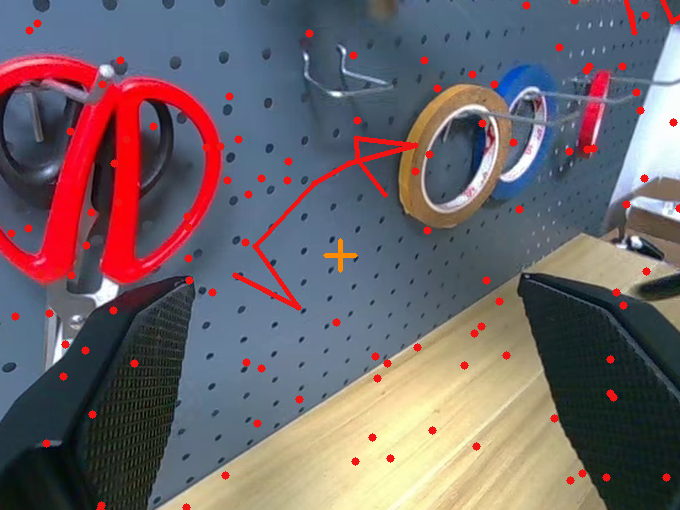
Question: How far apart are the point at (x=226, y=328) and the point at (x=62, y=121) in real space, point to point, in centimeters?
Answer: 14.9 centimetres

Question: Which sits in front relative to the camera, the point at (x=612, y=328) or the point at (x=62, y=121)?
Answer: the point at (x=612, y=328)

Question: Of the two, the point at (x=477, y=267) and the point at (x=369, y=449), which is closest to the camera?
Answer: the point at (x=369, y=449)

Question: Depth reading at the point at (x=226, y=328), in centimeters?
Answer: 28.4 centimetres

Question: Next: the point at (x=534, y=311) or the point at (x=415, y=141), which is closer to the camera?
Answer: the point at (x=534, y=311)

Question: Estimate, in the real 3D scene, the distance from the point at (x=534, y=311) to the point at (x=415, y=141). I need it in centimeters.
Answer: 22.6 centimetres

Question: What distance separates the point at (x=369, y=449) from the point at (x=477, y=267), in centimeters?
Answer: 20.6 centimetres

